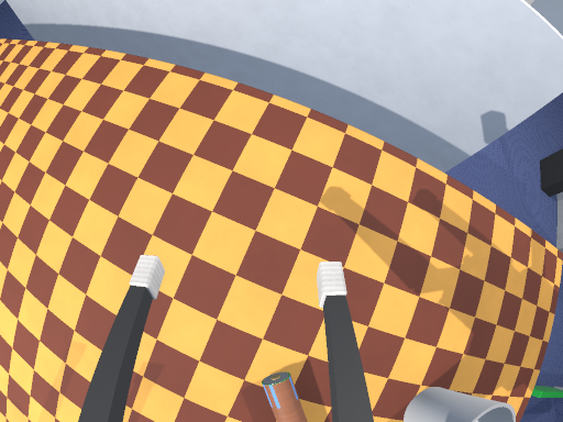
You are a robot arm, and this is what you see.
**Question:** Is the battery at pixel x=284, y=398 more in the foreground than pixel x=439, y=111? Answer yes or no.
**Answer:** Yes.

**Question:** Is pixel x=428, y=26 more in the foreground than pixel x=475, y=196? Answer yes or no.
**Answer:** No.

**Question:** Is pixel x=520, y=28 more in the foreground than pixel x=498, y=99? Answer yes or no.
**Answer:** Yes.

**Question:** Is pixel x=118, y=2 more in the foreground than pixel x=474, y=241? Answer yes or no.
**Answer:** No.

